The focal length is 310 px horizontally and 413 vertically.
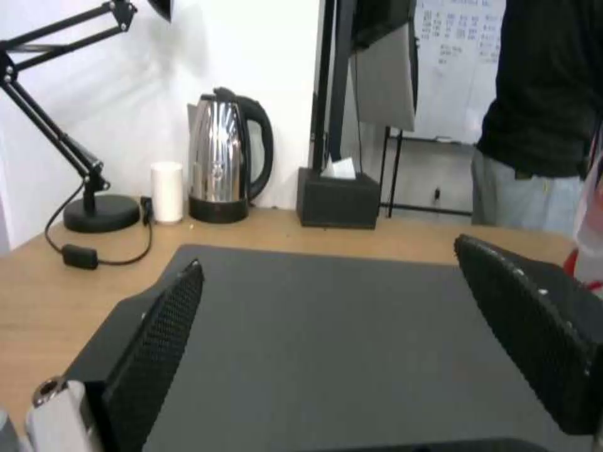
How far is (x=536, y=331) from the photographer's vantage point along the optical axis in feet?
0.267

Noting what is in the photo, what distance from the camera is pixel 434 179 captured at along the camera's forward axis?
298.5 cm

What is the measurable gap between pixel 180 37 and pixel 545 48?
1.153 metres

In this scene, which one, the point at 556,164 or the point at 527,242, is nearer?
the point at 527,242

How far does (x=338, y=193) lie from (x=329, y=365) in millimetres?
435

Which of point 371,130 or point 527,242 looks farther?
point 371,130

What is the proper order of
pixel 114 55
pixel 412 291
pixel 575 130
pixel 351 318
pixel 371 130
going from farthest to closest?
pixel 371 130 → pixel 575 130 → pixel 114 55 → pixel 412 291 → pixel 351 318

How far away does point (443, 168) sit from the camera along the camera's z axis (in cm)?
294.9

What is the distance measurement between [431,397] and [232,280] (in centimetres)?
32.6

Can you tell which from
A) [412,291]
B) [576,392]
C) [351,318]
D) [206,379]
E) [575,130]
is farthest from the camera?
[575,130]

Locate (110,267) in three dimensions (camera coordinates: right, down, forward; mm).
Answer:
(-318, 48, 511)

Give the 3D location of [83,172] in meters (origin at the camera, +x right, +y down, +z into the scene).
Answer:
(-0.450, -0.089, 0.633)

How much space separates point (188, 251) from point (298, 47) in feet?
1.532

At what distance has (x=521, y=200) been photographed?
112.8 centimetres

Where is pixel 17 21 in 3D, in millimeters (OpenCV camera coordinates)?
(-677, -375, 732)

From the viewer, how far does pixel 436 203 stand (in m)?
3.049

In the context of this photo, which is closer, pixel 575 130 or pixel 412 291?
pixel 412 291

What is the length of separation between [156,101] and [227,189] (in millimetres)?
279

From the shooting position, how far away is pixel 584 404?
7.1cm

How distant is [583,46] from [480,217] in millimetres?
544

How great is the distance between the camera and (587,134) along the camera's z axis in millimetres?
1028

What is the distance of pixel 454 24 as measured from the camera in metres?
2.407

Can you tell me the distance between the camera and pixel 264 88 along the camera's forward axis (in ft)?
2.615
